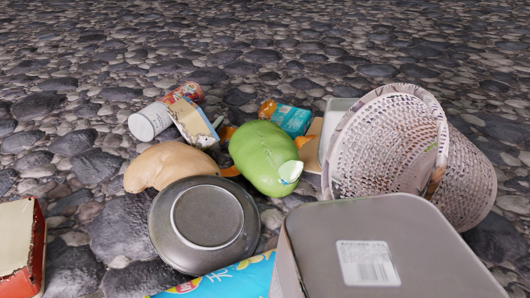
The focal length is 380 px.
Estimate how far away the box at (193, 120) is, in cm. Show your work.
Edges: (178, 100), (208, 147)
Physical span ≈ 12.1 cm
Span in pixels = √((208 − 178)² + (147 − 100)²) = 56 px
Depth = focal length × physical span / span in pixels = 380 × 12.1 / 56 = 82.1 cm
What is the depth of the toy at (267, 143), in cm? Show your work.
Edges: (218, 131), (303, 169)
Physical span ≈ 18.4 cm
Span in pixels = √((303 − 218)² + (169 − 131)²) = 93 px
Depth = focal length × physical span / span in pixels = 380 × 18.4 / 93 = 75.2 cm
